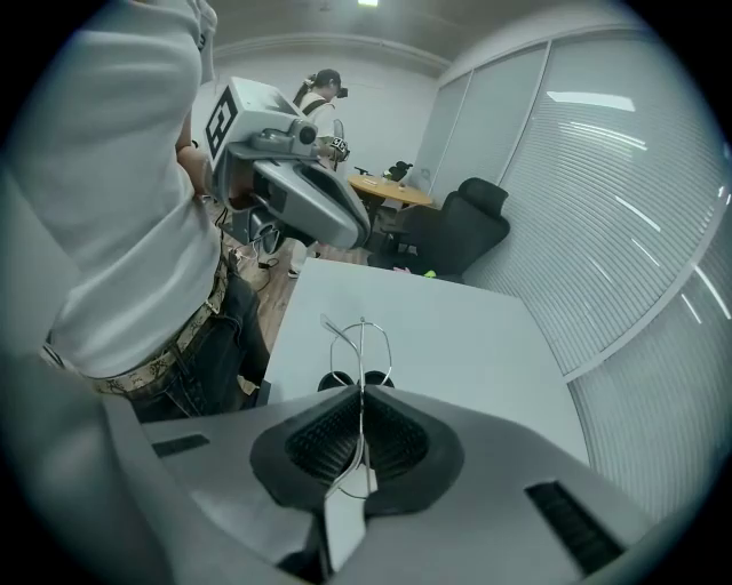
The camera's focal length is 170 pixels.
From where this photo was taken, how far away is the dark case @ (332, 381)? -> Approx. 0.278 metres.
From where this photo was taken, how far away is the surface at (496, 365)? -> Approx. 0.402 metres.
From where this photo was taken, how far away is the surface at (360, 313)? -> Approx. 0.426 metres.
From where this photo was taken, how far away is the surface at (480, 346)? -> Approx. 0.436 metres.
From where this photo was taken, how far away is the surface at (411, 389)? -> Approx. 0.322 metres.
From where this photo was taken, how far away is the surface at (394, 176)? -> Approx. 2.036 metres.
